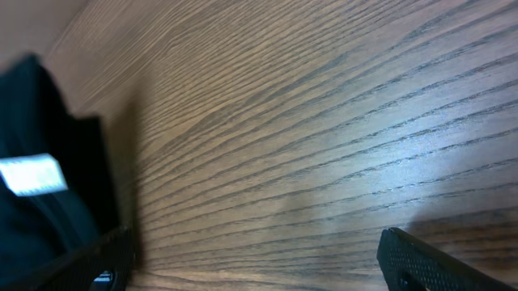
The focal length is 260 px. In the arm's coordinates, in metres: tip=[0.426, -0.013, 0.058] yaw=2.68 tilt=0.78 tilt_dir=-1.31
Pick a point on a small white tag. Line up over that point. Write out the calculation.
Small white tag: at (31, 172)
Going straight down, the gripper lands at: (321, 217)
Gap right in the image ≈ -0.202 m
Gap up in the image ≈ 0.026 m
Image right, in the arm's axes = (cos(yaw), sin(yaw)) = (cos(2.68), sin(2.68)) = (-0.895, 0.445)
Image up, in the arm's axes = (-sin(yaw), cos(yaw)) = (-0.445, -0.895)
Move = gap right × image right + gap up × image up = -0.202 × (-0.895, 0.445) + 0.026 × (-0.445, -0.895) = (0.169, -0.113) m
Goal = tip + move = (0.426, -0.013) + (0.169, -0.113) = (0.595, -0.126) m
Length of the move = √(0.169² + (-0.113)²) = 0.203 m
Lined up before moving (within 0.02 m)? 0.203 ≥ 0.02, so no
